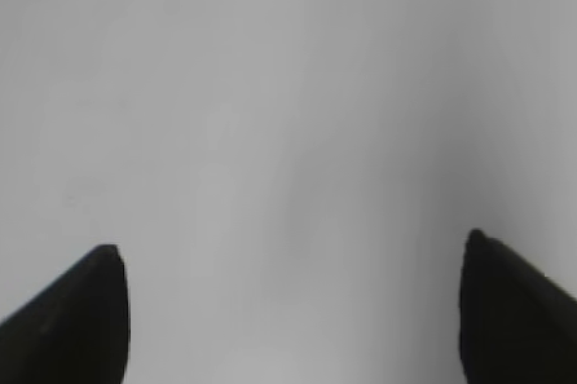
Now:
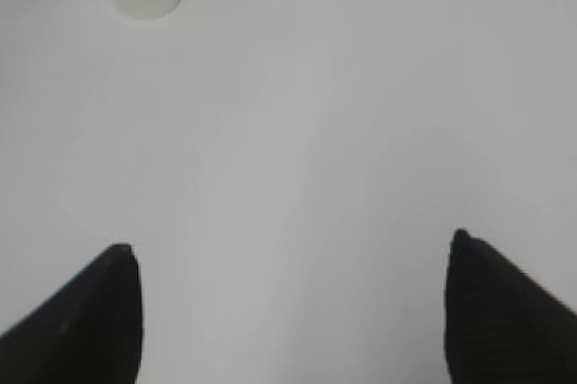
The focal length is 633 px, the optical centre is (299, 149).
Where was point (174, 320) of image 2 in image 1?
[161, 260]
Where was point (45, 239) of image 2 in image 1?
[8, 164]
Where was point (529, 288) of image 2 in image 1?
on the gripper
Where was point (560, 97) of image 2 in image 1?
out of view
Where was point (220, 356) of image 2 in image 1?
[215, 301]
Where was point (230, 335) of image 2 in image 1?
[225, 277]
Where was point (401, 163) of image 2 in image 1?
[426, 53]
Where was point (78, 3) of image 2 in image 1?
out of view
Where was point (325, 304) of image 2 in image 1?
[331, 239]
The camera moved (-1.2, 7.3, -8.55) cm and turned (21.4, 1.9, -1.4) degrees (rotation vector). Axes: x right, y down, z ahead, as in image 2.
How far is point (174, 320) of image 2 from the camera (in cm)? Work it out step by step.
In image 1: (161, 260)
Lens distortion: small
Corrected for the turn = (161, 260) rotated by (-21.4, -1.9, 1.4) degrees = (109, 532)
Parallax in y = 532 - 320 = 212 px
Pixels from centre = 532 - 149 = 383 px
Depth = (focal length × move down - pixels from centre × move ahead) / parallax = (633 × 7.3 - 383 × (-8.55)) / 212 = (4620.9 - (-3274.65)) / 212 = 7895.55 / 212 = 37.2 cm
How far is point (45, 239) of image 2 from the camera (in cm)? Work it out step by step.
In image 1: (8, 164)
Lens distortion: small
Corrected for the turn = (8, 164) rotated by (-21.4, -1.9, 1.4) degrees = (-47, 408)
Parallax in y = 408 - 239 = 169 px
Pixels from centre = 408 - 149 = 259 px
Depth = (focal length × move down - pixels from centre × move ahead) / parallax = (633 × 7.3 - 259 × (-8.55)) / 169 = (4620.9 - (-2214.45)) / 169 = 6835.35 / 169 = 40.4 cm
